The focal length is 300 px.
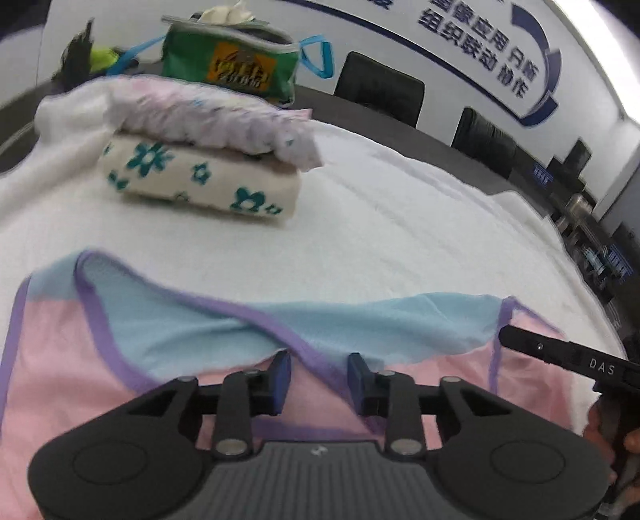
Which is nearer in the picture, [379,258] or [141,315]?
[141,315]

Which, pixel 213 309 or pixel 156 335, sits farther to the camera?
pixel 213 309

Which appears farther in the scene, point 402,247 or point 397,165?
point 397,165

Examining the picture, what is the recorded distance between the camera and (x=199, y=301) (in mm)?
163

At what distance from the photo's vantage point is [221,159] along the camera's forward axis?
19.1 cm

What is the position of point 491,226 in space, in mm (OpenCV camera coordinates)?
(313, -115, 471)

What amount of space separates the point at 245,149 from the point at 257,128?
0.02m

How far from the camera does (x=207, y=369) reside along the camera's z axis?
14.4cm

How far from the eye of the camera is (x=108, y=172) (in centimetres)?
16.8

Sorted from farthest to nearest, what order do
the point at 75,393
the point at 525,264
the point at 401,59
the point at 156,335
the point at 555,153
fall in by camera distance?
the point at 555,153, the point at 401,59, the point at 525,264, the point at 156,335, the point at 75,393

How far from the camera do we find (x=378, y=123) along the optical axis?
0.68m

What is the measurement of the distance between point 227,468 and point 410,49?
2713 millimetres

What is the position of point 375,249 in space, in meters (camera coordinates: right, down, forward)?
(0.052, -0.038, 0.275)

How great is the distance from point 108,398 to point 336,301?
0.16 meters

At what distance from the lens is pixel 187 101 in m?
0.16

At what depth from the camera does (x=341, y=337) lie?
0.607 feet

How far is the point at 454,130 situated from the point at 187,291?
2.94 metres

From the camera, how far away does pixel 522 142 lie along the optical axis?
2.37 metres

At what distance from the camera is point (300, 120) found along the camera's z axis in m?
0.19

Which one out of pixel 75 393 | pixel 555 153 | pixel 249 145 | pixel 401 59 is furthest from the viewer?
pixel 555 153

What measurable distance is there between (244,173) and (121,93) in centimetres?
11.9

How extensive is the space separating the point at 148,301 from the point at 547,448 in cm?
18.6

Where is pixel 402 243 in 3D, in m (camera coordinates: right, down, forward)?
(0.086, -0.048, 0.301)
